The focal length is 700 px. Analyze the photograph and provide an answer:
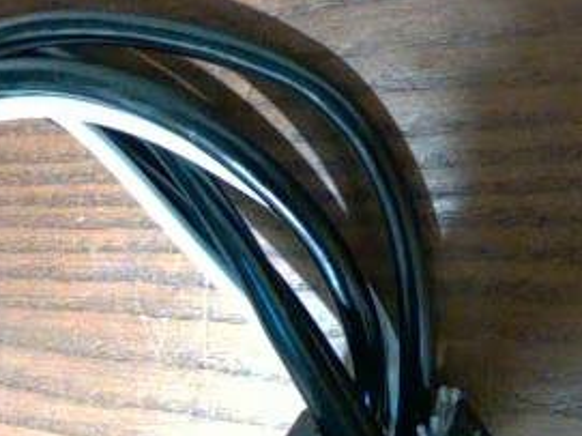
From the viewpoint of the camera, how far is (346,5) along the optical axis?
0.08 m

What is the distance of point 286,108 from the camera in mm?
91

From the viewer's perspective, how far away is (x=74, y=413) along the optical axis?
131 mm

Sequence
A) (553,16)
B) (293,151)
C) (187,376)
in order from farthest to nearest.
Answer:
1. (187,376)
2. (293,151)
3. (553,16)

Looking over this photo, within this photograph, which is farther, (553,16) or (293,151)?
(293,151)

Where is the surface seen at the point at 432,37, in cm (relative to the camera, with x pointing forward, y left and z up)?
(7.9, -1.7, 2.1)

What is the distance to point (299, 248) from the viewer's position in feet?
0.32

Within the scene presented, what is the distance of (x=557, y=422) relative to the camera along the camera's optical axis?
8.6 cm

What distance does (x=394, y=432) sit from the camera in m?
0.09

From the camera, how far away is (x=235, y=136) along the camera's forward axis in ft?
0.30

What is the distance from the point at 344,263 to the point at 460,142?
2.1 centimetres

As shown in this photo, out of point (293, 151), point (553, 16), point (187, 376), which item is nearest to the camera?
point (553, 16)

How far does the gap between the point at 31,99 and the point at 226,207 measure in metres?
0.03

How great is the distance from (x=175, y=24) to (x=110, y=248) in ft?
0.13

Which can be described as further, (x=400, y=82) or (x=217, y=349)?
(x=217, y=349)

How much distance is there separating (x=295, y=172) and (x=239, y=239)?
12mm

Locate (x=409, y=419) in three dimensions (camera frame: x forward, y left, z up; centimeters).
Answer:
(8.9, -1.5, -2.6)

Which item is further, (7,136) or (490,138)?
(7,136)

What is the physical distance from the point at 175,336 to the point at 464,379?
4.7cm

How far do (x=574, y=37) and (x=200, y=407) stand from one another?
0.264 ft

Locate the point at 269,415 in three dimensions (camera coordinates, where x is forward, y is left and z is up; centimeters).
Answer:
(10.9, 0.3, -3.1)

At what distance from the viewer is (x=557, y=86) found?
0.244ft

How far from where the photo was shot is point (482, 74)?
0.08m
